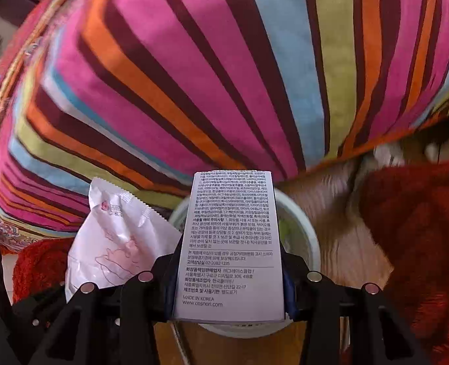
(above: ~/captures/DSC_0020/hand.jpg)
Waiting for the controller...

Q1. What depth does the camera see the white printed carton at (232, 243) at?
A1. Around 9.1 cm.

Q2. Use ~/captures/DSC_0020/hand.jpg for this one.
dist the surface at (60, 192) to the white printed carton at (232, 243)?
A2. roughly 23.2 cm

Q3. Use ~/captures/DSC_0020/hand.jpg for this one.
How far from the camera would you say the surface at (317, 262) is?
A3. The camera is 22.5 cm from the surface at (317, 262).

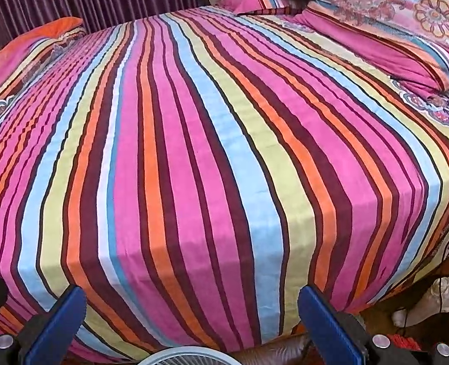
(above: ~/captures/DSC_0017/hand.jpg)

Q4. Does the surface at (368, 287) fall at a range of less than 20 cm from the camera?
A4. No

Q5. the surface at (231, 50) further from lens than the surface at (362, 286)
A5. Yes

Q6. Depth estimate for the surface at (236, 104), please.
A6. It's roughly 38.1 cm from the lens.

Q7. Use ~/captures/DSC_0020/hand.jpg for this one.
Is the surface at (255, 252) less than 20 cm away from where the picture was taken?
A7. Yes

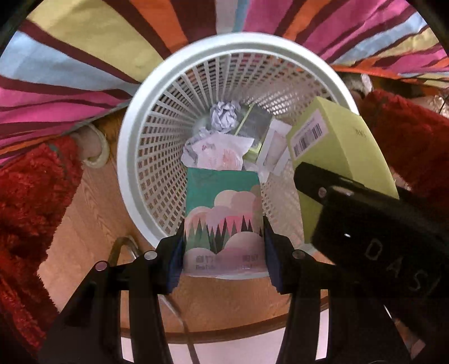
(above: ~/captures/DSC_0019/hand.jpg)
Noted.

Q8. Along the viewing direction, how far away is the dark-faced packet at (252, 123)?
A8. Roughly 26.5 cm.

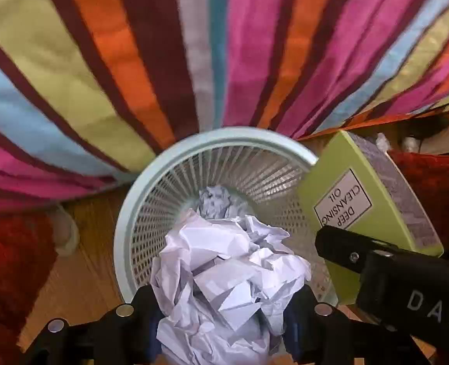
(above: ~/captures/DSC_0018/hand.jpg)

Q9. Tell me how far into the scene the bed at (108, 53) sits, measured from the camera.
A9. It's roughly 8.8 cm from the lens.

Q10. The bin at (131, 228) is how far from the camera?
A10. It's 20.8 cm away.

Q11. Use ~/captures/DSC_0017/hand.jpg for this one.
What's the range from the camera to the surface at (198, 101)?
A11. It's roughly 39.8 cm from the lens.

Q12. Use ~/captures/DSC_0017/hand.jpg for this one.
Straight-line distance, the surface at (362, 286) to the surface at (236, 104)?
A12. About 33.8 cm.

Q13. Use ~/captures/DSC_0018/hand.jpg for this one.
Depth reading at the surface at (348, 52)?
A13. Depth: 12.9 cm.

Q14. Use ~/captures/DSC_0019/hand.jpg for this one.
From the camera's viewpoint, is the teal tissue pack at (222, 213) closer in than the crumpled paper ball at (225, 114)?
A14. Yes

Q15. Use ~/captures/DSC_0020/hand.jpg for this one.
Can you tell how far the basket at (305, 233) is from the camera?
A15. It's roughly 23.9 cm from the lens.

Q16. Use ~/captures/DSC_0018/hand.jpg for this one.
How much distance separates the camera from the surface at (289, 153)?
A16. Roughly 23.5 cm.

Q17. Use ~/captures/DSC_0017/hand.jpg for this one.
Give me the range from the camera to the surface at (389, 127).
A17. That's 32.5 cm.

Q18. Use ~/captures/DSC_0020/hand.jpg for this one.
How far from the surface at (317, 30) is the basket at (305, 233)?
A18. I'd say 22.6 cm.

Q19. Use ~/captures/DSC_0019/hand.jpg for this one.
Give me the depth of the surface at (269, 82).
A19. It's roughly 17.9 cm from the lens.

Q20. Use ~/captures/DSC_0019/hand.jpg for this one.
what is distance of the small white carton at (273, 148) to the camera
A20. Estimated at 24.8 cm.

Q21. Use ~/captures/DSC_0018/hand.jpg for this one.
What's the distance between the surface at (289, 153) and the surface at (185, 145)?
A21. Looks like 10.3 cm.

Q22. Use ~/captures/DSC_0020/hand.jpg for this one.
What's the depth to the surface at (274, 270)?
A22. The surface at (274, 270) sits about 8.2 cm away.

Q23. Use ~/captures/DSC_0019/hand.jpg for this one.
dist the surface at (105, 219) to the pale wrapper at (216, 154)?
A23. ~37.4 cm

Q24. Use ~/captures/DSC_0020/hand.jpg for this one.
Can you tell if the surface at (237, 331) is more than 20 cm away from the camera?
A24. Yes

